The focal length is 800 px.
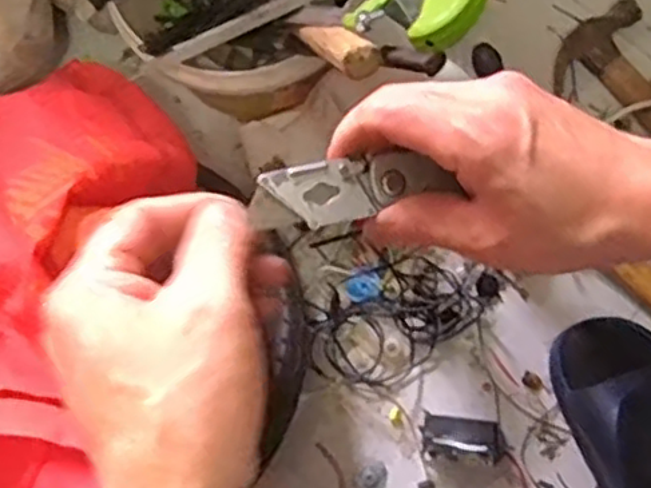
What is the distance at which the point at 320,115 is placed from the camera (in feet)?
2.579

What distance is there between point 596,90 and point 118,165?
1.584 ft

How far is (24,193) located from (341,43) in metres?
0.237

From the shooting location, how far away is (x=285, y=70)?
68.5 centimetres

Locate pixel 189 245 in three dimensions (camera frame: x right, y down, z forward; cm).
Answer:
(-5.1, 0.0, 31.2)

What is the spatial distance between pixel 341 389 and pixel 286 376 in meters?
0.121

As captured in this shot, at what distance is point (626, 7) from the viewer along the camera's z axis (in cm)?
78.2

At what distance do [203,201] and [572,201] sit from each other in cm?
14.8

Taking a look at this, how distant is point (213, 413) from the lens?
0.272 metres

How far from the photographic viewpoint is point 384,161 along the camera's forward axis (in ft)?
1.153

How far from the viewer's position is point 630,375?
0.693 metres

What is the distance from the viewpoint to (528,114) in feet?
1.012

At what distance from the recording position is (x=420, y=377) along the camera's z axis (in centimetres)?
76.5

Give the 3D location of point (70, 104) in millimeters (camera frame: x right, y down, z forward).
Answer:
(-193, -108, 628)

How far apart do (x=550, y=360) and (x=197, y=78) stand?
16.25 inches

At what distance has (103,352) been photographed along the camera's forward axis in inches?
10.88

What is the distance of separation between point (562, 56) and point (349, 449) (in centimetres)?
44.4

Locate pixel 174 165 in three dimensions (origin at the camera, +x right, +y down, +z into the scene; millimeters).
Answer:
(-120, -65, 657)
